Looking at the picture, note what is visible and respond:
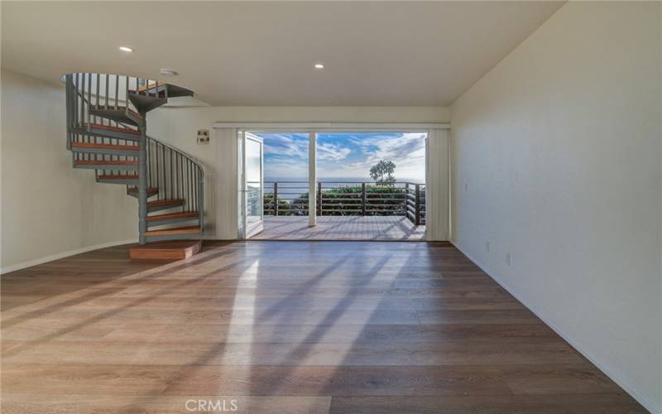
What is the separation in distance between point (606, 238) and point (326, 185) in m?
6.58

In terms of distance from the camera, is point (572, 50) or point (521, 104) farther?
point (521, 104)

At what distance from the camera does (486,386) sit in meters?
1.59

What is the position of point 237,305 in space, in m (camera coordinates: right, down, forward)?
(-0.82, 0.85, 2.62)

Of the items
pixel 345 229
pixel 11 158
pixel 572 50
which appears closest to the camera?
pixel 572 50

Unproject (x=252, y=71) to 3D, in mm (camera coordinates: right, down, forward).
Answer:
(-879, -1520, 3393)

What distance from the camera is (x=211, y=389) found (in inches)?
62.2

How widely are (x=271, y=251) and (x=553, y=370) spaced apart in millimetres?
3549

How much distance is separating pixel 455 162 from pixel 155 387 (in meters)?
4.55

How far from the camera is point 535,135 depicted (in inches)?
95.3

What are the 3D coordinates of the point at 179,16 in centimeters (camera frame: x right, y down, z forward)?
(-113, -142, 225)

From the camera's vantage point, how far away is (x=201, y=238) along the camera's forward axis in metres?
5.00

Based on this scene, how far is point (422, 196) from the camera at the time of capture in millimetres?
6895

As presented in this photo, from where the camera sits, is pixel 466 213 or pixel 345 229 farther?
pixel 345 229

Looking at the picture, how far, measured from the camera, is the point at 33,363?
70.7 inches

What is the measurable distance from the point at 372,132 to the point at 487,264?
2.78 meters

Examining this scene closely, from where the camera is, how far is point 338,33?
8.07ft

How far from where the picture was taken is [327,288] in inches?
118

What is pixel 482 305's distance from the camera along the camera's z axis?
2.57 m

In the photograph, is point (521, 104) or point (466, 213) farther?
point (466, 213)

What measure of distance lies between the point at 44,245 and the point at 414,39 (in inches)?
194

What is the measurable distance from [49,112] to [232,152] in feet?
7.66

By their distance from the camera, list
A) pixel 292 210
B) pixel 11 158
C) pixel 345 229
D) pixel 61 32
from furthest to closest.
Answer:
pixel 292 210 > pixel 345 229 > pixel 11 158 > pixel 61 32
